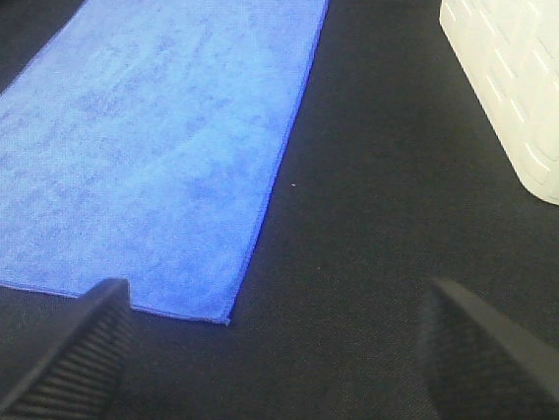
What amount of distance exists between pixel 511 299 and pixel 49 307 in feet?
1.146

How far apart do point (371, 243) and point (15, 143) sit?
0.368m

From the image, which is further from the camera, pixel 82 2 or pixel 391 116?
pixel 82 2

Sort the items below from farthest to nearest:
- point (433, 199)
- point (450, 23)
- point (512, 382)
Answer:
point (450, 23) > point (433, 199) > point (512, 382)

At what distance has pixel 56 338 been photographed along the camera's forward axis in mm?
88

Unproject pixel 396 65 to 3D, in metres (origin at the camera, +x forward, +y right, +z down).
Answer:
(0.565, 0.135, -0.167)

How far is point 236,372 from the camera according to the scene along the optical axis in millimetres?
350

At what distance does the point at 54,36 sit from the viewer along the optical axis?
62.3 centimetres

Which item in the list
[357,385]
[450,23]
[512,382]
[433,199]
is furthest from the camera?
[450,23]

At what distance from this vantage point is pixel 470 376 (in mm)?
97

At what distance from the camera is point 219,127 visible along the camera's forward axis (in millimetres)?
508

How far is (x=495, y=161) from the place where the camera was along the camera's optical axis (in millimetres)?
462

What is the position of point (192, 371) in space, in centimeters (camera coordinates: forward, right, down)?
(35.1, -6.1, 11.2)

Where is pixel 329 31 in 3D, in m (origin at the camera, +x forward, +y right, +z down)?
(0.615, 0.063, -0.226)

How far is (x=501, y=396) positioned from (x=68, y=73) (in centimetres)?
59.4

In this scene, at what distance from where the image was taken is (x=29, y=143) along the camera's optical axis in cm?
49.8

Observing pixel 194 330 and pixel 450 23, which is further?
pixel 450 23

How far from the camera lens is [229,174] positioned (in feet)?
1.527

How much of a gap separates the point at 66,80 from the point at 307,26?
30.1 cm

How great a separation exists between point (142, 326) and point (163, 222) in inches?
3.78

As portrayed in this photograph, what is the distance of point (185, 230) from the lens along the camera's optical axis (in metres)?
0.426

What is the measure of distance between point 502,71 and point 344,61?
18.8 centimetres
